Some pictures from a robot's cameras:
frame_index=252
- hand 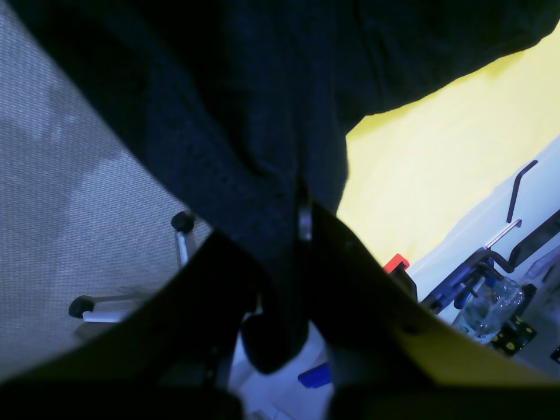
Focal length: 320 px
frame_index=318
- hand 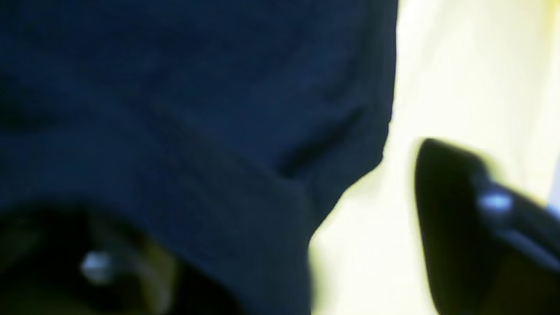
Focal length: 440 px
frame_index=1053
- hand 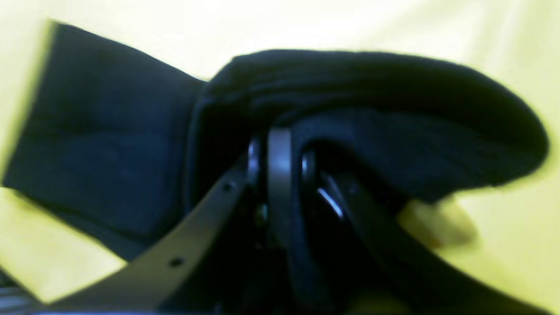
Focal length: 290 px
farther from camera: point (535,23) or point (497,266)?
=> Point (535,23).
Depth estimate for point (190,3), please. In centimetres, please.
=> ~31.7 centimetres.
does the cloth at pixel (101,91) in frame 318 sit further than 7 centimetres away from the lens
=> Yes.
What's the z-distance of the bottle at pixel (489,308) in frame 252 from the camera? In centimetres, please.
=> ~50.6 centimetres.
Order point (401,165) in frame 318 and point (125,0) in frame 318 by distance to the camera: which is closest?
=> Point (125,0) in frame 318.
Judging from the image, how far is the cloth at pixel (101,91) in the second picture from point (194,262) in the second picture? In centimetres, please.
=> ~7.3 centimetres.
